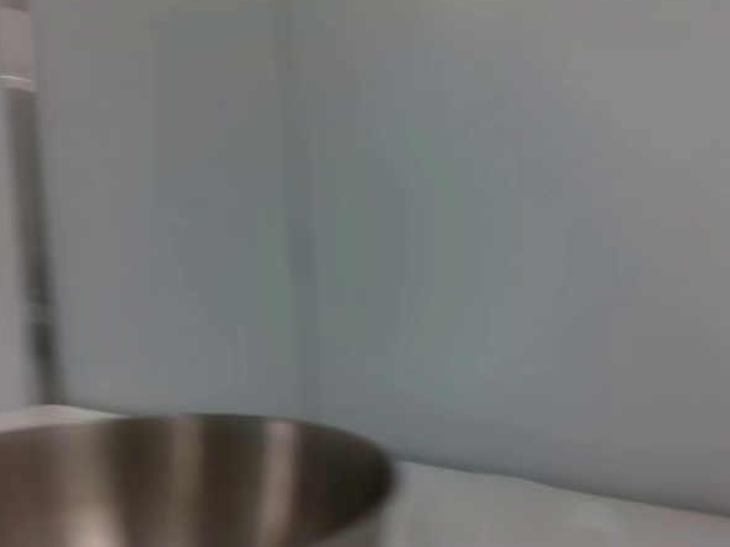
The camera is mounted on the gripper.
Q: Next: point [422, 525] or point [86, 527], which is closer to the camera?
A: Point [86, 527]
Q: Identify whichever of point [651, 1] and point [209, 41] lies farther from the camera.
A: Point [209, 41]
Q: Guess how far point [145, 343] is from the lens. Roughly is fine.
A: 90 centimetres
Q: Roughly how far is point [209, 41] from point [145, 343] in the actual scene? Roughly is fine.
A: 36 centimetres
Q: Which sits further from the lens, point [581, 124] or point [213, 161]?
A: Point [213, 161]
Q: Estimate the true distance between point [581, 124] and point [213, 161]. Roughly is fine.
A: 41 centimetres
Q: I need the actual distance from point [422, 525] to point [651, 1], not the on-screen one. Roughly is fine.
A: 39 centimetres
